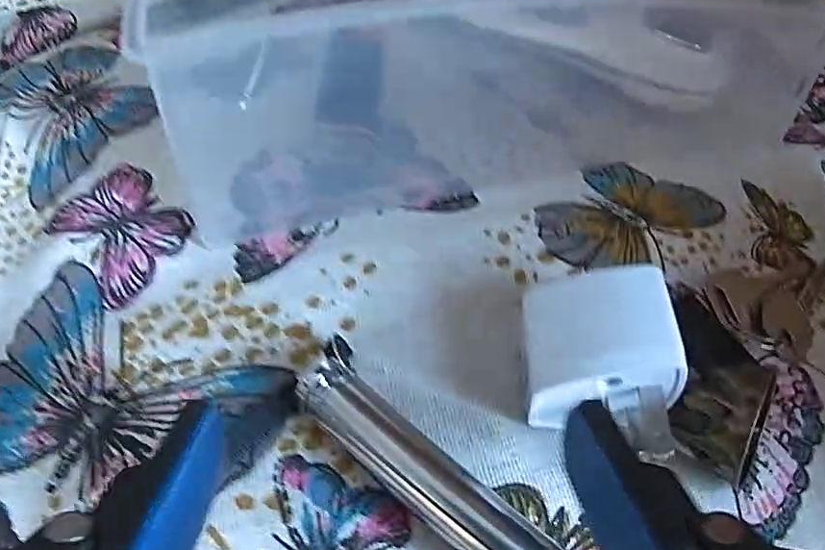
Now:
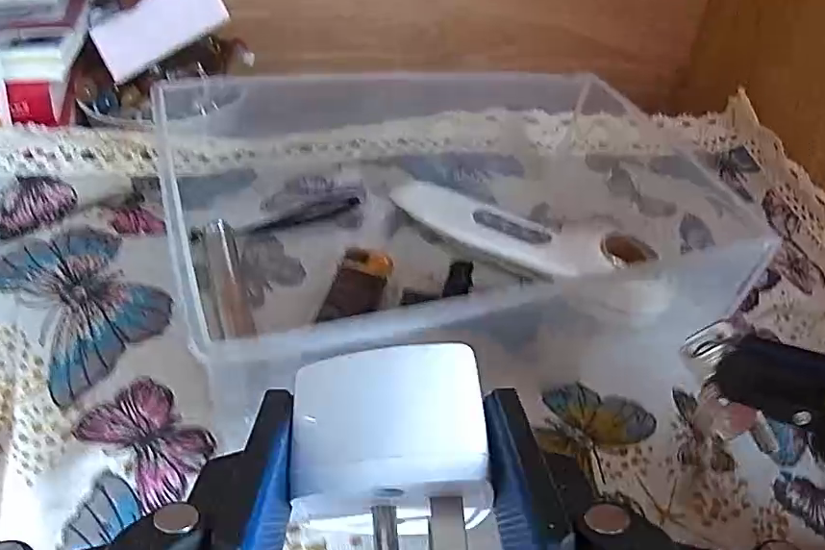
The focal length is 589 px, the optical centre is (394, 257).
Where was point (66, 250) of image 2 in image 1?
[61, 66]
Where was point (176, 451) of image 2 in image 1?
[148, 234]
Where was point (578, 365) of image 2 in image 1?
[625, 147]
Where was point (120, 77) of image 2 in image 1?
out of view
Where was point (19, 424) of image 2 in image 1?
out of view
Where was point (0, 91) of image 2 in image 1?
out of view
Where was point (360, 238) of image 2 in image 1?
hidden
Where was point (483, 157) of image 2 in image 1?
out of view
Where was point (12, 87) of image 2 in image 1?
out of view
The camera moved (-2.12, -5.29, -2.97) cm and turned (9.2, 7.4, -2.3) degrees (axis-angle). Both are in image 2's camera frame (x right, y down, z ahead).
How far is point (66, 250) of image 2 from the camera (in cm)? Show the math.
Same point in image 1: (61, 66)
Lens distortion: too large to triangulate
Depth ≈ 24.3 cm
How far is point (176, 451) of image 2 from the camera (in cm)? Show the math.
Same point in image 1: (148, 234)
Lens distortion: too large to triangulate
Depth ≈ 19.1 cm
